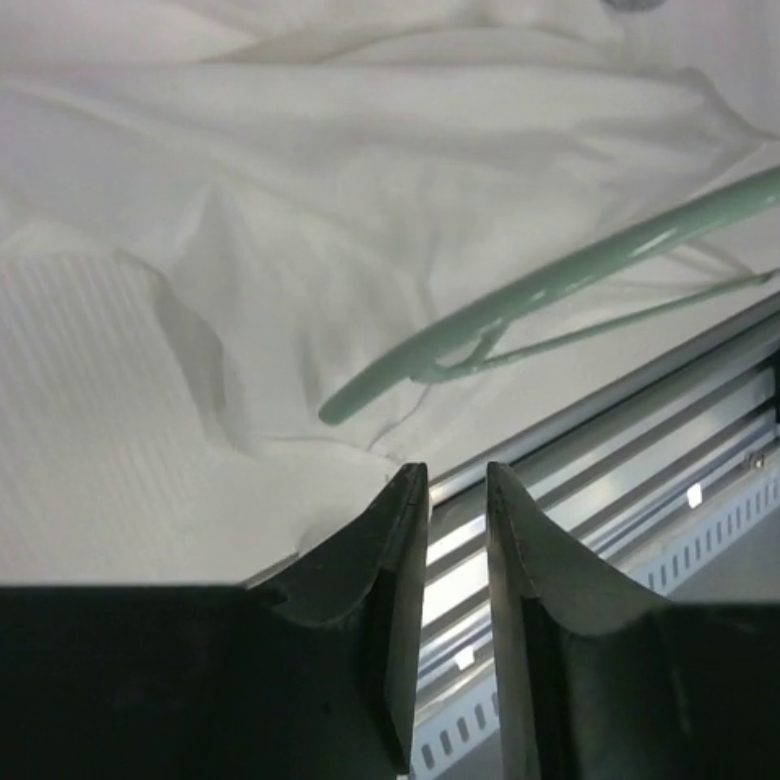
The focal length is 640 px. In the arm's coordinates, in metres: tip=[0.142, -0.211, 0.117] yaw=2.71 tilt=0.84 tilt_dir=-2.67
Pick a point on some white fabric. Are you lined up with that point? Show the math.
White fabric: pixel (176, 242)
Spot straight below the gripper: (293, 386)
Offset right in the picture: about -0.035 m
Offset up in the picture: about 0.053 m
Picture right, in the arm's axes = (cos(yaw), sin(yaw)) = (cos(2.71), sin(2.71)) = (-0.908, 0.418)
Picture up, in the arm's axes = (-sin(yaw), cos(yaw)) = (-0.418, -0.908)
Move = offset right * picture right + offset up * picture up = -0.035 * (-0.908, 0.418) + 0.053 * (-0.418, -0.908) = (0.010, -0.063) m
Target = tip + move = (0.142, -0.211) + (0.010, -0.063) = (0.152, -0.274) m
Distance to move = sqrt(0.010^2 + (-0.063)^2) = 0.064 m
Lined up (within 0.02 m)? 0.064 >= 0.02, so no
